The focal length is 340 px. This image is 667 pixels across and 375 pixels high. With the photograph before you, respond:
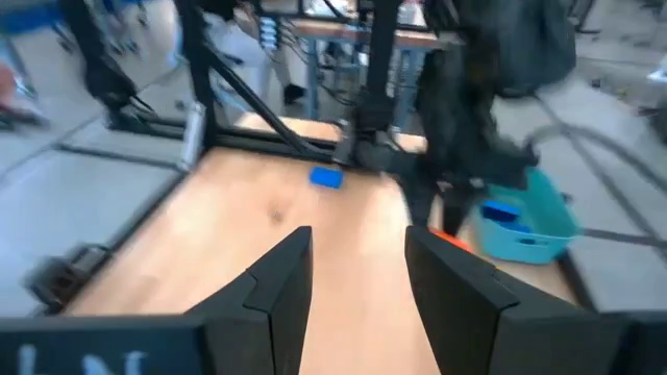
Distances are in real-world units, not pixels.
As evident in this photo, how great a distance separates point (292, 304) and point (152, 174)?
7.801 feet

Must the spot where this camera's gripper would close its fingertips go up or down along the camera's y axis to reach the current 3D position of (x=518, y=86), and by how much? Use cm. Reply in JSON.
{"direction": "up", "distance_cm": 9.5}

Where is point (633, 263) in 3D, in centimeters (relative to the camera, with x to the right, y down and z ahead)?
(150.9, 39.3, 168.0)

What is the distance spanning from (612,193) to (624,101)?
1.93 metres

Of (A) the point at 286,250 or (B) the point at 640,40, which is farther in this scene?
(B) the point at 640,40

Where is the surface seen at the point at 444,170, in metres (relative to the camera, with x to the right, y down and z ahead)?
(0.112, -0.015, 0.339)

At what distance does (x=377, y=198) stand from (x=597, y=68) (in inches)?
194.99

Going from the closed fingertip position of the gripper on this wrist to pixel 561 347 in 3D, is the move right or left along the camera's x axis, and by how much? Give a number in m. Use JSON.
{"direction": "right", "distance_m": 0.022}

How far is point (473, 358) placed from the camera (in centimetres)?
7.1

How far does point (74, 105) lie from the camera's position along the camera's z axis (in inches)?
112.71

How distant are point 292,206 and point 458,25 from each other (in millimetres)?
438

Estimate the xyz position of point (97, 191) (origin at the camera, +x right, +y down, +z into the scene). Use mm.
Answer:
(-1404, 37, 2004)

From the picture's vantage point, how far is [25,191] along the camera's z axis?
6.478ft

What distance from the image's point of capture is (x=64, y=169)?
7.107 ft

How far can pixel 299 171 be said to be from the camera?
75.2cm

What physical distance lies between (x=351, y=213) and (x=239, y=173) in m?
0.27

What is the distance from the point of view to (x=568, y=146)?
8.606ft

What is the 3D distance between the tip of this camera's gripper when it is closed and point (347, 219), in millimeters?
530

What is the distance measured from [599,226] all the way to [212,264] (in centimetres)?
216.8

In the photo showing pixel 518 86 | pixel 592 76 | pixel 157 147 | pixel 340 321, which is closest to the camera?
pixel 518 86

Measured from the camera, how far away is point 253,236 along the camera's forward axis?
589 millimetres

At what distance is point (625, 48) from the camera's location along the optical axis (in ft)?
15.56

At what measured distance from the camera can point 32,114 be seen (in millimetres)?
2685

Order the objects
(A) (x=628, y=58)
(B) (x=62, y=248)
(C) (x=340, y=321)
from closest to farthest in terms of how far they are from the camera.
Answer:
(C) (x=340, y=321), (B) (x=62, y=248), (A) (x=628, y=58)

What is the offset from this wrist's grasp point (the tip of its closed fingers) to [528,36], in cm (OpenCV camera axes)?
(14.2, -13.4, 15.2)

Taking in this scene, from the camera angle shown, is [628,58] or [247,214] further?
[628,58]

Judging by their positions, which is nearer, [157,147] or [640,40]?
[157,147]
